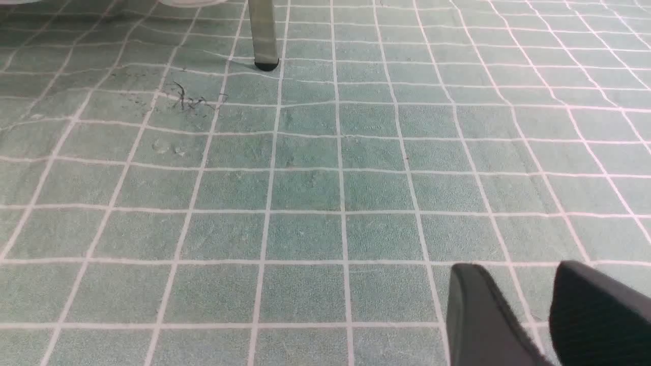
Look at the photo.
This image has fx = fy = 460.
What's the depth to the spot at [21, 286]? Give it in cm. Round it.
It's 25 centimeters away.
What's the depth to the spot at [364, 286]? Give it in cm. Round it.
It's 25 centimeters away.
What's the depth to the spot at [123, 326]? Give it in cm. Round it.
It's 23 centimeters away.
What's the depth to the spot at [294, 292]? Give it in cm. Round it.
It's 25 centimeters away.
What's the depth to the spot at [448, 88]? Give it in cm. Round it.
It's 39 centimeters away.
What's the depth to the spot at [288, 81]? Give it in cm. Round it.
It's 40 centimeters away.
